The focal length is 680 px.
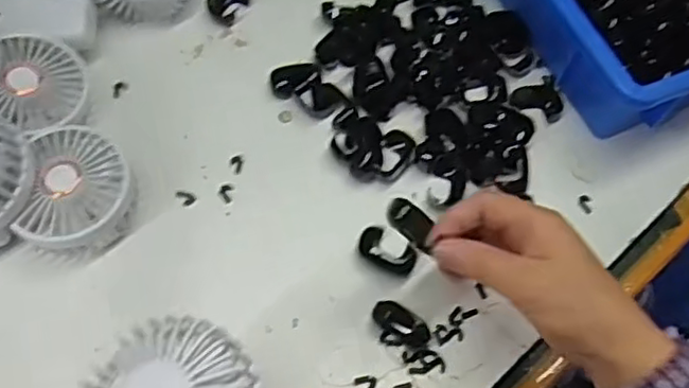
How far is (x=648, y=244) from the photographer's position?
52.3cm

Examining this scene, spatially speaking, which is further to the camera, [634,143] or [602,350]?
[634,143]

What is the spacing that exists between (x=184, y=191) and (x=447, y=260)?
21.8 cm

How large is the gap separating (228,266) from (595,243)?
0.895 feet

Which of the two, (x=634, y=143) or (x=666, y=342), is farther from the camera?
(x=634, y=143)

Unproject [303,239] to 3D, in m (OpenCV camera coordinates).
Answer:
(-0.030, 0.033, 0.496)

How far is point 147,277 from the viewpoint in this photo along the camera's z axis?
482 mm

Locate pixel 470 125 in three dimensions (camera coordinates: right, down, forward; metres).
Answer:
(0.100, -0.054, 0.541)

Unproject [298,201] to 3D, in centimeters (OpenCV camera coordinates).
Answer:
(-3.4, 0.6, 51.0)

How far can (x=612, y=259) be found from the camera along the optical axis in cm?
50.2

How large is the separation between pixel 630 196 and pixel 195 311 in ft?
1.10

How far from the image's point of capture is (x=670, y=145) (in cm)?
55.3

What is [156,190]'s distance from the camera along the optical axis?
0.51 m

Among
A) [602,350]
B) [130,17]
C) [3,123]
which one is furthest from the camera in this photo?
[130,17]

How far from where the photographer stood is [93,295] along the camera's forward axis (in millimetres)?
473

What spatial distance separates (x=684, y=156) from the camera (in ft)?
1.81

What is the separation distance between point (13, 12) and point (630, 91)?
467 mm

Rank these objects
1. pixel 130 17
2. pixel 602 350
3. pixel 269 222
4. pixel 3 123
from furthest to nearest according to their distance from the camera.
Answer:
pixel 130 17 → pixel 269 222 → pixel 3 123 → pixel 602 350

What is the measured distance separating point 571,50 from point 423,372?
271 millimetres

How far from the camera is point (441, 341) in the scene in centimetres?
46.5

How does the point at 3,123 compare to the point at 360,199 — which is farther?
the point at 360,199

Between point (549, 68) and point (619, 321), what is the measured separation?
27.5cm

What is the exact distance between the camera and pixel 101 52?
22.34 inches
